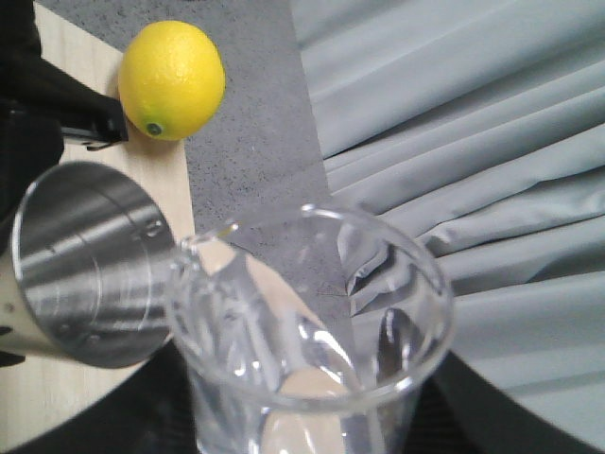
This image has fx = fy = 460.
Going by depth from the camera, is the surface at (501,281) the nearer one relative to the surface at (85,202)? Yes or no? no
Going by depth from the camera, is the surface at (138,270) the nearer one relative to the surface at (216,217)? Yes or no? yes
Going by depth from the camera, is the surface at (177,186) the nearer one relative to the surface at (60,61)? Yes or no? no
